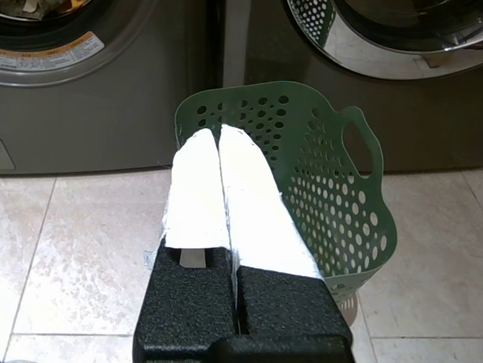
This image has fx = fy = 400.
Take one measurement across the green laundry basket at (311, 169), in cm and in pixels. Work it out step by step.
Actual size ≈ 38.8 cm
Endpoints: (229, 88), (393, 250)
Size in the image = √((393 - 229)² + (250 - 88)²) = 231 px
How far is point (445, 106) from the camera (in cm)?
82.8
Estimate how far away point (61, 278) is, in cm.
83.7
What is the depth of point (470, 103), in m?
0.822
